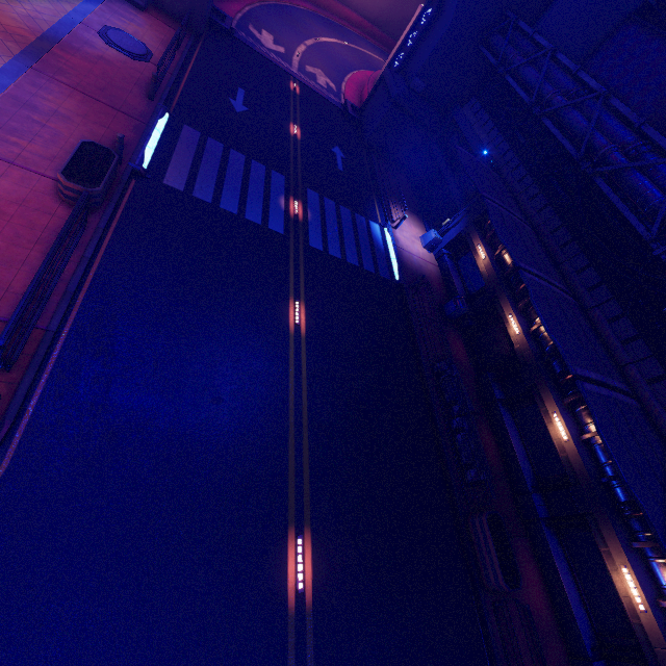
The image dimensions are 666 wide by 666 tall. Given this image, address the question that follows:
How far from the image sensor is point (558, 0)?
1973cm

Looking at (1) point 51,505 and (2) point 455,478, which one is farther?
(2) point 455,478

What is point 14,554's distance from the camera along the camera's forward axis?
19.8 feet

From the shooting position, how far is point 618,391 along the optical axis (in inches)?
432

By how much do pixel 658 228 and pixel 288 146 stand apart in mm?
17368

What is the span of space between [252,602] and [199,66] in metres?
24.2

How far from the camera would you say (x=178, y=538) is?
24.3ft

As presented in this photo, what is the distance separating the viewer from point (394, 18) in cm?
5000

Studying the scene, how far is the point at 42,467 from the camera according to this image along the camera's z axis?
680 centimetres

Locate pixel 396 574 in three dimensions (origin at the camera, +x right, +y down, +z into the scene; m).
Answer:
(1.87, 7.08, 9.74)

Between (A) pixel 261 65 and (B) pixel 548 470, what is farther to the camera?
(A) pixel 261 65

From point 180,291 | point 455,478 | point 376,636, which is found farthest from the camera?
point 455,478

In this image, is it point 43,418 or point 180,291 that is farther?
point 180,291

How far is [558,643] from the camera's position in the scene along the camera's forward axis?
37.5 feet

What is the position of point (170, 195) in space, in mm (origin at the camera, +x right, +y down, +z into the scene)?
(-6087, -5153, 12445)

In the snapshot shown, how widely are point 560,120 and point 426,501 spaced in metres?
17.7

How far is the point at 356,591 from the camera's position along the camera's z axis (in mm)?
8898

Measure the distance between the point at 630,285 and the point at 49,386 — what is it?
61.3 feet

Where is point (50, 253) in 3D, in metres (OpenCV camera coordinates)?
(-6.44, -1.81, 7.59)

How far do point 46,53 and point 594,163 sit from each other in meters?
21.7

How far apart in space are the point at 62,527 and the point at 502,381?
17059 millimetres

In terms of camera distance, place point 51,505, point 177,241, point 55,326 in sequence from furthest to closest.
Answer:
point 177,241 → point 55,326 → point 51,505

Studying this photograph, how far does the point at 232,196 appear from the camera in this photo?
47.1 ft
